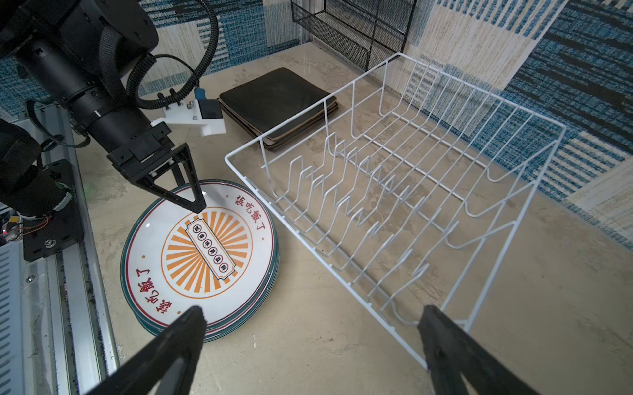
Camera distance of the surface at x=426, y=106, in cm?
Around 58.2 cm.

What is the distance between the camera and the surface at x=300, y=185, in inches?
16.9 in.

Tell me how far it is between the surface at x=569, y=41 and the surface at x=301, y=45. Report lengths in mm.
Approximately 652 mm.

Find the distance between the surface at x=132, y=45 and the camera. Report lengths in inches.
It's 8.0 in away.

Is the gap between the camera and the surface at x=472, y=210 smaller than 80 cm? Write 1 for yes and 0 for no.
1

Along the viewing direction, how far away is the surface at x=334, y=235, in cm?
I'd estimate 37.8 cm.

